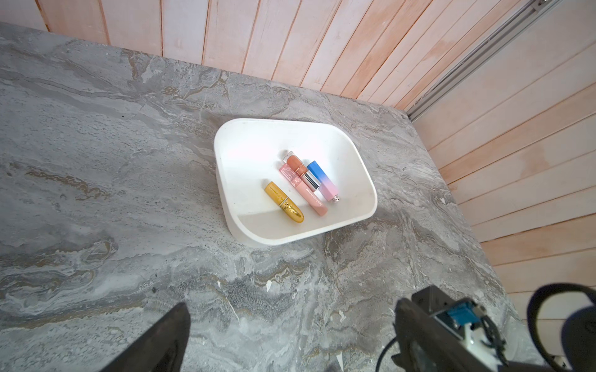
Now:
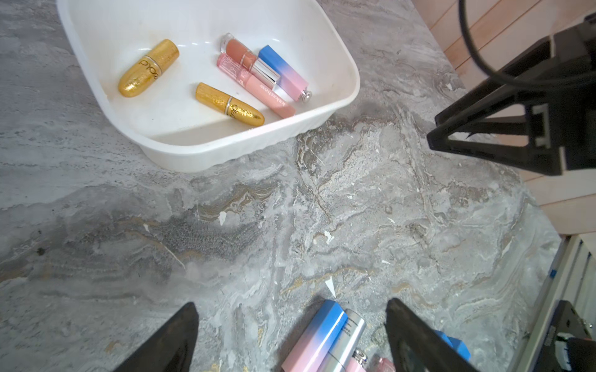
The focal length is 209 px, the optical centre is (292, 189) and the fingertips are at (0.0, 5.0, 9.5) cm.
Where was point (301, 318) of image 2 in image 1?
out of view
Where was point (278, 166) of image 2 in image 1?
[310, 250]
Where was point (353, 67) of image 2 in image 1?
[373, 191]
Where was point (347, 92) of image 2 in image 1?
[367, 207]
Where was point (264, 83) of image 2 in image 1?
[309, 187]
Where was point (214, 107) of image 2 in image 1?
[273, 199]
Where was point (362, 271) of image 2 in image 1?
[366, 353]
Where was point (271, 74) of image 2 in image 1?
[315, 182]
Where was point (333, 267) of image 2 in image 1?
[343, 344]
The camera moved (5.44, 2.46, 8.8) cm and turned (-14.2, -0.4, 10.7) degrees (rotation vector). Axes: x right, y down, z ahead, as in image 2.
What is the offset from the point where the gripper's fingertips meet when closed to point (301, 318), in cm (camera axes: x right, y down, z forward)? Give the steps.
Same point in image 1: out of view, so can't triangulate
Depth by eye ≈ 20.2 cm
Right of the camera ≈ 0.9 cm
Down from the camera ≈ 11.7 cm
From the fingertips = (right, down, depth) − fingertips = (0.9, 11.7, 20.2) − (0.0, 5.0, 9.5) = (0.9, 6.7, 10.7) cm
Between the fingers? no
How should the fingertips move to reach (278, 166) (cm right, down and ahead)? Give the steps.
Same point in image 1: (310, 250)
Lens distortion: small
Corrected for the turn = (310, 250) rotated by (14.2, 0.4, -10.7) degrees = (317, 193)
Disparity in x = 317 − 278 = 39 px
Pixels from centre = 317 − 292 = 25 px
Depth = (focal length × move right − pixels from centre × move ahead) ÷ disparity = (209 × 5.44 − 25 × 8.8) ÷ 39 = (1136.96 − 220) ÷ 39 = 916.96 ÷ 39 = 23.5 cm
Right of the camera ≈ -1.6 cm
Down from the camera ≈ -2.4 cm
From the fingertips = (right, down, depth) − fingertips = (-1.6, -2.4, 23.5) − (0.0, 5.0, 9.5) = (-1.6, -7.4, 14.0) cm
Between the fingers? no
